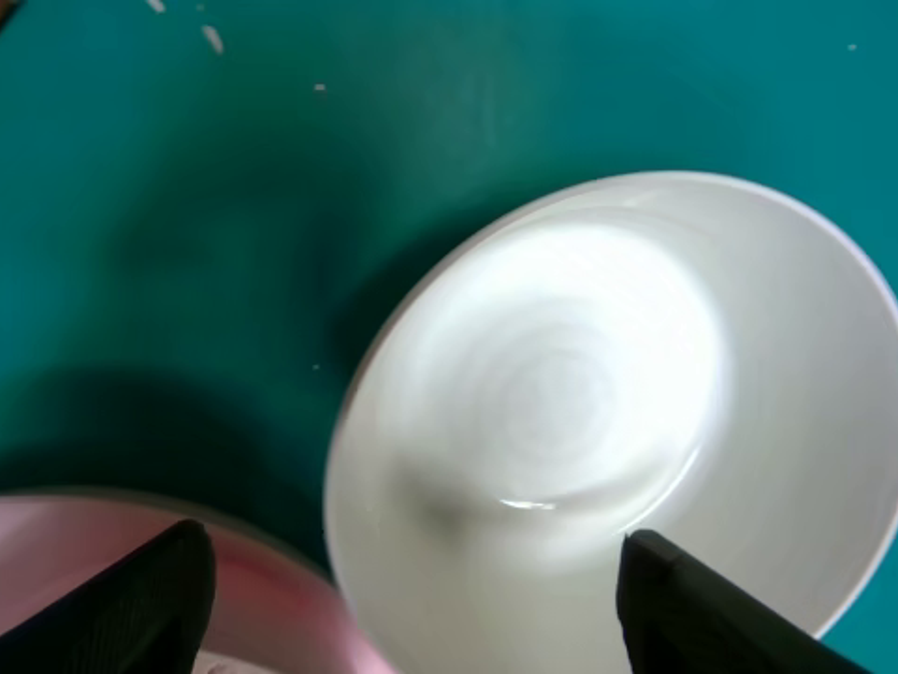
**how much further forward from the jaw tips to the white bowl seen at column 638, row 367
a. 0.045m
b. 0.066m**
b

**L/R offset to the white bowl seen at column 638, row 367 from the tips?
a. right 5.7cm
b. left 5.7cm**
a

